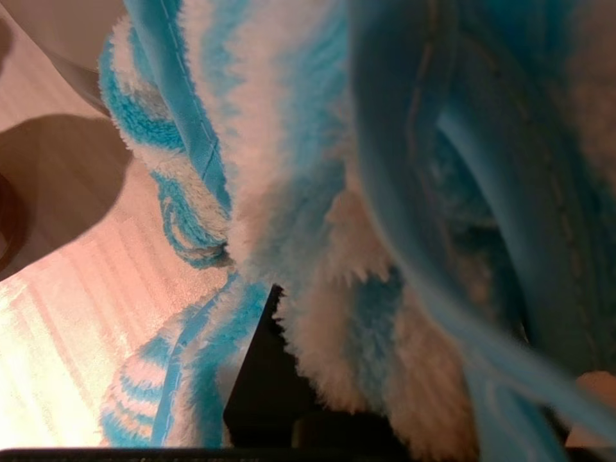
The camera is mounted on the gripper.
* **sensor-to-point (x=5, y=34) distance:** 26 centimeters
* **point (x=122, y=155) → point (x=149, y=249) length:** 6 centimeters
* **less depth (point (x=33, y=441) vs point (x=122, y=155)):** Point (x=33, y=441)
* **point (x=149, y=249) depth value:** 22 centimeters
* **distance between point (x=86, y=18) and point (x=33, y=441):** 19 centimeters
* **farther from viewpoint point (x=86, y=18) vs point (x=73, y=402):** Point (x=73, y=402)
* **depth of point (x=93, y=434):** 20 centimeters
